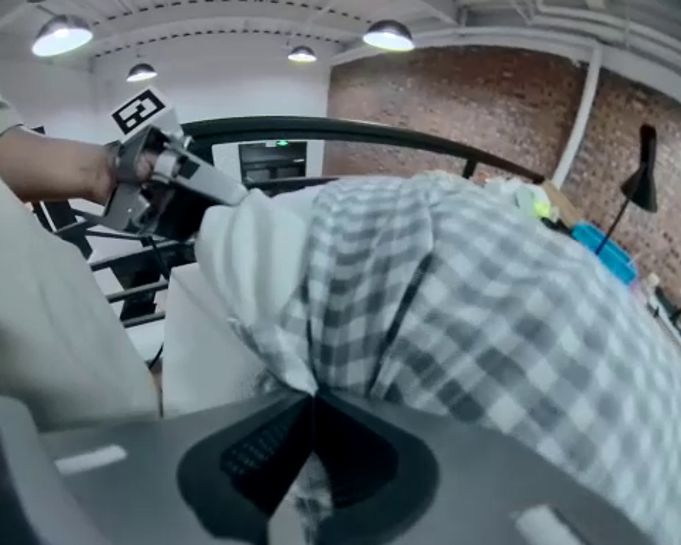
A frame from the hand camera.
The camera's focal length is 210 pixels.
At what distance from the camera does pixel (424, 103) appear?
9.4 ft

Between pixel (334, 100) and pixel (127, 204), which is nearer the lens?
pixel (127, 204)

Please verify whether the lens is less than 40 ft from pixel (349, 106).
yes

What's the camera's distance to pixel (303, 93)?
15.3 ft

